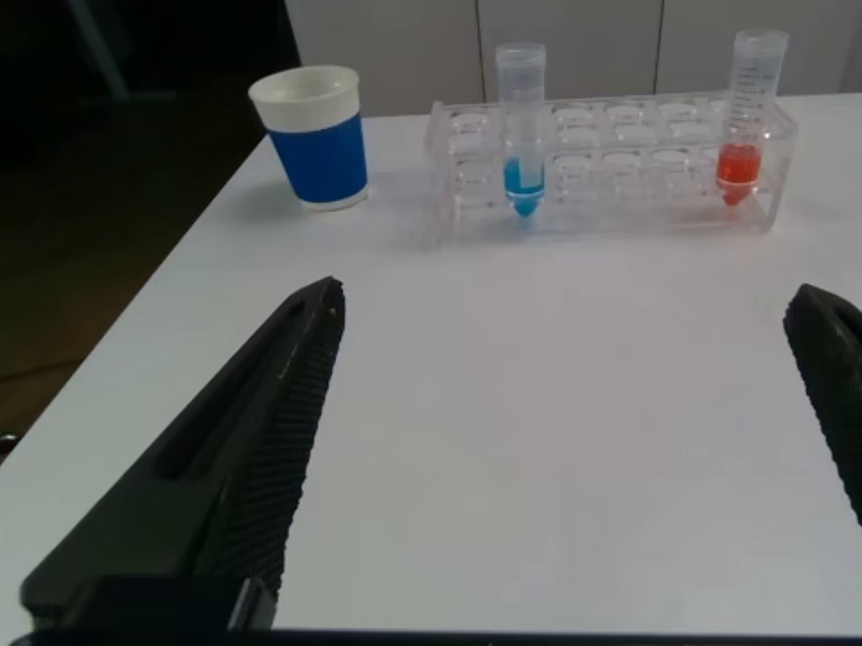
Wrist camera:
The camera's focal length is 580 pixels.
| the blue-and-white paper cup at (307,101) span | 11 cm |
| width (the blue-and-white paper cup at (307,101)) | 6 cm |
